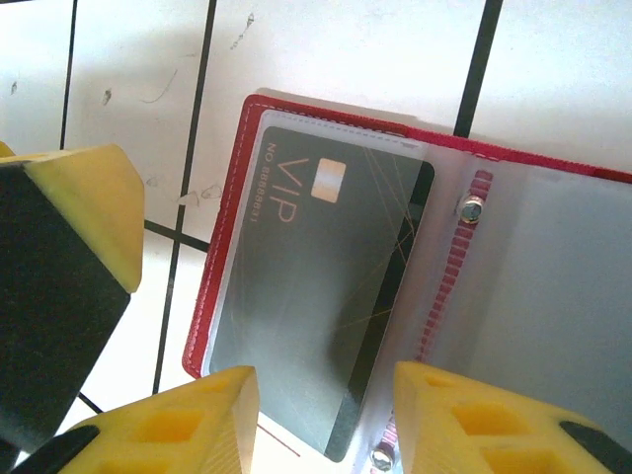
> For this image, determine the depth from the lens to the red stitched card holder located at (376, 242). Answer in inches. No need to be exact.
about 4 inches
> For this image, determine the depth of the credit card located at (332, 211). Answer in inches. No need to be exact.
about 4 inches
